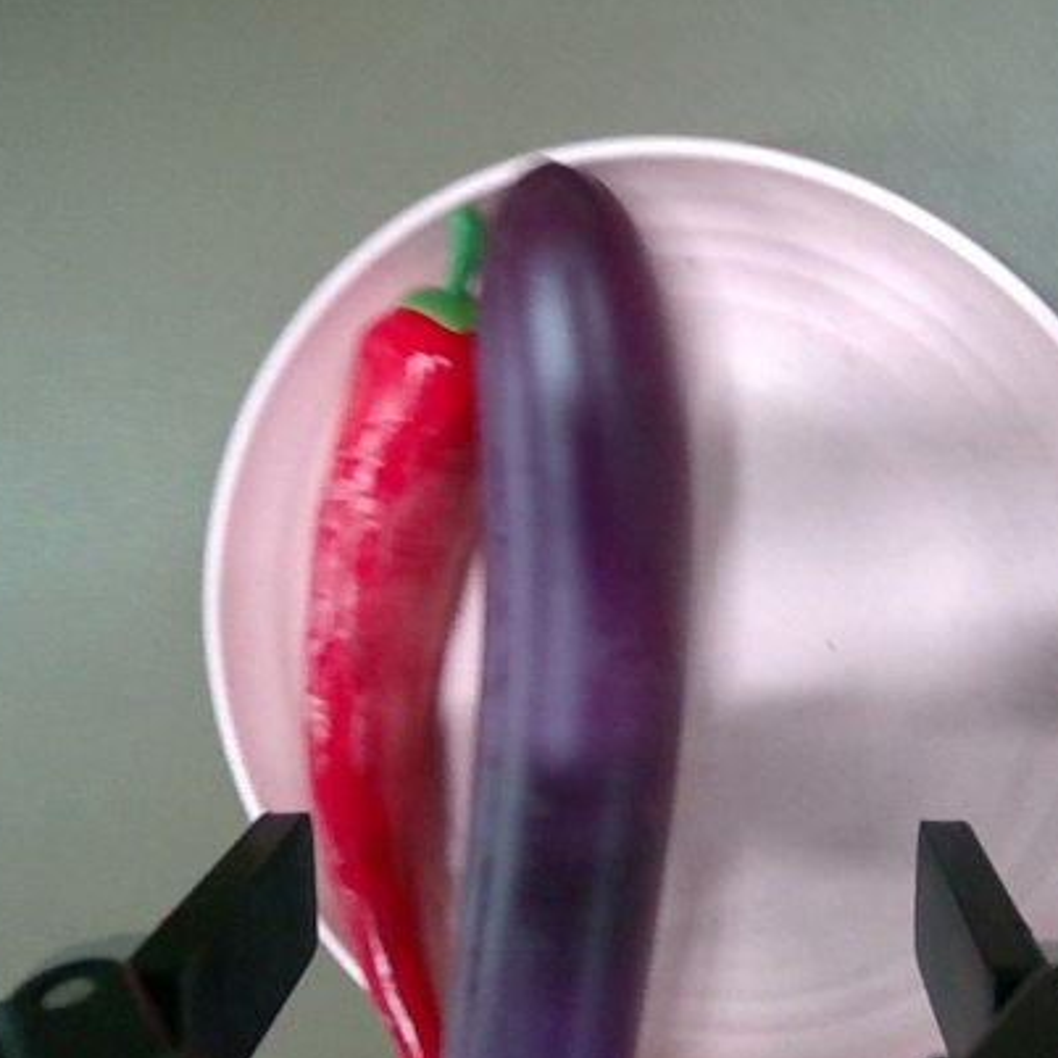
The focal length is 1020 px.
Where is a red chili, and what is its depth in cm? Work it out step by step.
Position in the image: (382, 604)
Opposite edges: (305, 631), (444, 641)
Size in pixels = √((444 - 305)² + (641 - 631)²) = 139 px
Real size ≈ 2.8 cm
Depth = focal length · real size / size in pixels = 1020 · 2.8 / 139 = 20.5 cm
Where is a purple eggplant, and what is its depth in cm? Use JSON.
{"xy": [575, 654], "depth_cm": 17.7}
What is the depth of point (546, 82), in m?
0.215
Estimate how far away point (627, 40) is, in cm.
20.9
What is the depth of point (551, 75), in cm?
21.5
